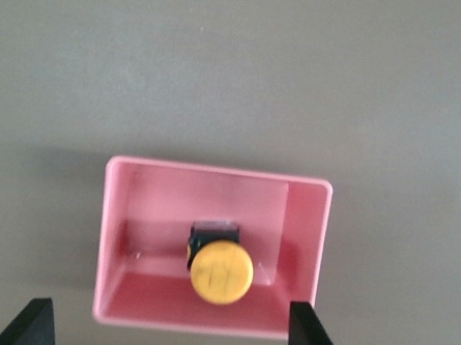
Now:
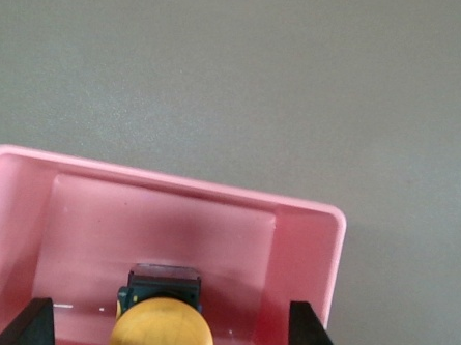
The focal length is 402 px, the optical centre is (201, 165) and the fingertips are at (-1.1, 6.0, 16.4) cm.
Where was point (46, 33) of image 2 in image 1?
[116, 62]
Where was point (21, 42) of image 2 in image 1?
[99, 70]
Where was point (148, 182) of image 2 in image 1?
[200, 170]
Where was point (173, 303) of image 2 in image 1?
[227, 245]
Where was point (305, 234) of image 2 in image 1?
[307, 198]
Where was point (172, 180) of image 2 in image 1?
[216, 169]
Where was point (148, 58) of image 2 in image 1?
[191, 74]
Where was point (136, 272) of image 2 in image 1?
[196, 228]
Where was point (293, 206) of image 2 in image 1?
[298, 181]
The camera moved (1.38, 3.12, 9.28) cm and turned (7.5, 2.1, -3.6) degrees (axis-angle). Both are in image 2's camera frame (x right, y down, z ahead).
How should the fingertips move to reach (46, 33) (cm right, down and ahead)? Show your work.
In image 1: (116, 62)
Lens distortion: small
Without the rotation = (116, 62) rotated by (-7.5, -2.1, 3.6) degrees = (108, 110)
Shift in y = 110 - 33 = 77 px
Pixels from centre = 110 - 165 = -55 px
Depth = (focal length × move down - pixels from centre × move ahead) / shift = (402 × 3.12 - (-55) × 9.28) / 77 = (1254.24 - (-510.4)) / 77 = 1764.64 / 77 = 22.9 cm
Right of the camera = (x - centre x) × depth / focal length = (46 - 201) × 22.9 / 402 = -8.8 cm
Down from the camera = (y - centre y) × depth / focal length = (33 - 165) × 22.9 / 402 = -7.5 cm
From the fingertips = (right, down, depth) - fingertips = (-8.8, -7.5, 22.9) - (-1.1, 6.0, 16.4) = (-7.7, -13.5, 6.5) cm
Between the fingers? no
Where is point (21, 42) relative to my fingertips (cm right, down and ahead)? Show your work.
In image 1: (99, 70)
Lens distortion: small
Without the rotation = (99, 70) rotated by (-7.5, -2.1, 3.6) degrees = (90, 117)
Shift in y = 117 - 42 = 75 px
Pixels from centre = 117 - 165 = -48 px
Depth = (focal length × move down - pixels from centre × move ahead) / shift = (402 × 3.12 - (-48) × 9.28) / 75 = (1254.24 - (-445.44)) / 75 = 1699.68 / 75 = 22.7 cm
Right of the camera = (x - centre x) × depth / focal length = (21 - 201) × 22.7 / 402 = -10.2 cm
Down from the camera = (y - centre y) × depth / focal length = (42 - 165) × 22.7 / 402 = -6.9 cm
From the fingertips = (right, down, depth) - fingertips = (-10.2, -6.9, 22.7) - (-1.1, 6.0, 16.4) = (-9.1, -12.9, 6.3) cm
Between the fingers? no
